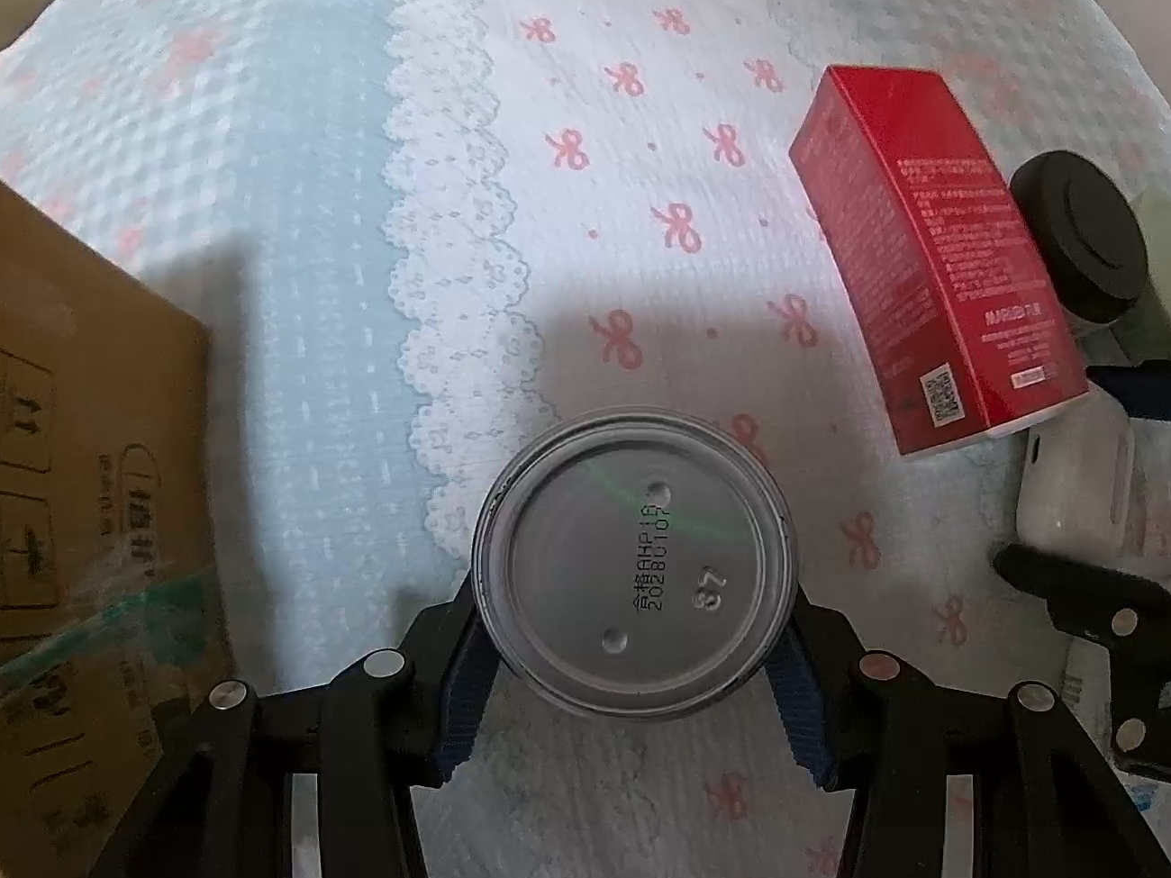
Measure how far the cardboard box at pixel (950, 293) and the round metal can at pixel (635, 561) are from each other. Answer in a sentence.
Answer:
The segment joining the cardboard box at pixel (950, 293) and the round metal can at pixel (635, 561) has a length of 0.081 metres.
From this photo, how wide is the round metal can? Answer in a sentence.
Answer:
From the image, the width of the round metal can is estimated at 0.052 metres.
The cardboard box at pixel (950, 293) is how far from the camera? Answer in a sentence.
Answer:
Measured from the camera, the cardboard box at pixel (950, 293) is 0.098 metres away.
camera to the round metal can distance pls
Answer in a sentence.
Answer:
The round metal can lies at roughly 0.084 metres from the camera.
